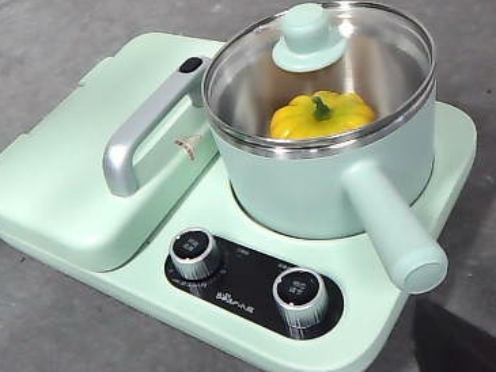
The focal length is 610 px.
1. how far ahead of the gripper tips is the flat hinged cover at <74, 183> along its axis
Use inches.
13.7 inches.
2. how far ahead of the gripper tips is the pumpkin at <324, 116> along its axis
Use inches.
12.0 inches.
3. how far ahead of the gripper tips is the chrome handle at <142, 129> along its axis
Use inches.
13.3 inches.
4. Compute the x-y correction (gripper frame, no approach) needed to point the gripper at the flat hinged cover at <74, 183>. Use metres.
The gripper should go 0.100 metres to the left and 0.111 metres down.
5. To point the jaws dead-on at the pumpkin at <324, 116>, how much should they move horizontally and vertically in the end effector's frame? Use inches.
The sideways and vertical offset from the gripper's axis to the pumpkin at <324, 116> is 3.4 inches to the right and 1.7 inches down.
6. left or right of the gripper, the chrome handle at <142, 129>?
Hmm, left.
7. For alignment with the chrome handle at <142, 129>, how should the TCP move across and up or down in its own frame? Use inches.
The alignment correction needed for the chrome handle at <142, 129> in the end effector's frame is 1.7 inches to the left and 2.5 inches down.
